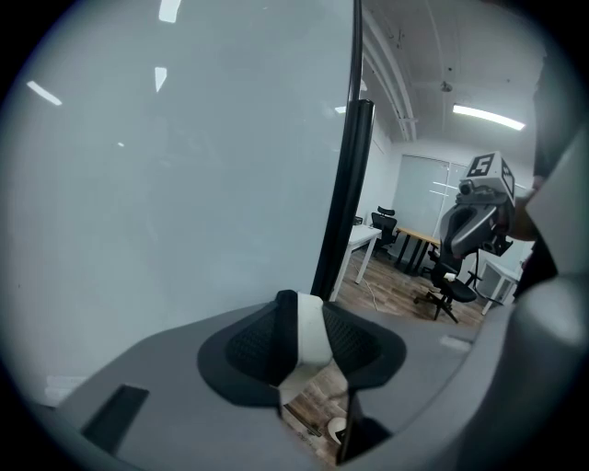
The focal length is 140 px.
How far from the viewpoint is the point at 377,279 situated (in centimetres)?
189.5

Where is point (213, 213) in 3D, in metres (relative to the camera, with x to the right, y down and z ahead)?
(-0.041, -0.011, 0.064)

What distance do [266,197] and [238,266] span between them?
47mm

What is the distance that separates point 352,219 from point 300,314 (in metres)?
0.12

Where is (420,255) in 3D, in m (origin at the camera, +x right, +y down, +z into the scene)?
(2.490, 0.409, 2.222)

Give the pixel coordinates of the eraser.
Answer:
(310, 332)

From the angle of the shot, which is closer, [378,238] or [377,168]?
[377,168]

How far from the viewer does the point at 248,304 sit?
0.329 ft

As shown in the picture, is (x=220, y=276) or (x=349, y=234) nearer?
(x=220, y=276)

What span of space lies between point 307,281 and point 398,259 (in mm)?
3207

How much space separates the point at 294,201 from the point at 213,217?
2.23 inches

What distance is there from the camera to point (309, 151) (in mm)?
93

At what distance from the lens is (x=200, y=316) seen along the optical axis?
0.07m

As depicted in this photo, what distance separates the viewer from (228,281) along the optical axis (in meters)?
0.08

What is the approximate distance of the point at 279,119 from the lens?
6.8cm

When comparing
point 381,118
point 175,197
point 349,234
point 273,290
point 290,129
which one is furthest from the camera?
point 381,118

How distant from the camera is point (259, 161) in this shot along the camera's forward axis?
0.233 feet

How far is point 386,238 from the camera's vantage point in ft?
8.39
